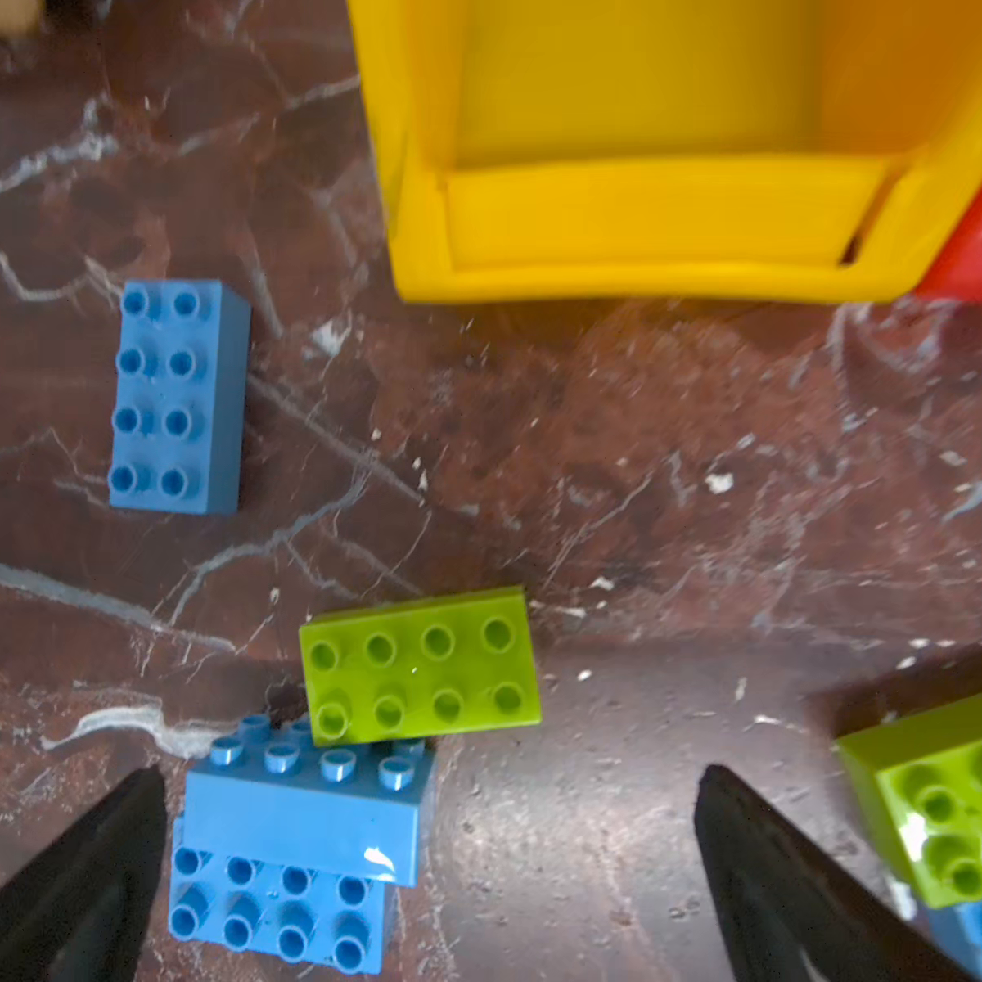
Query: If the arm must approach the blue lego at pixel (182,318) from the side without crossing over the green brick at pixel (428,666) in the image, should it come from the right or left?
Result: left
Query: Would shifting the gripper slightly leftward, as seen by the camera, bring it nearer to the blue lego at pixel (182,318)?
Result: yes
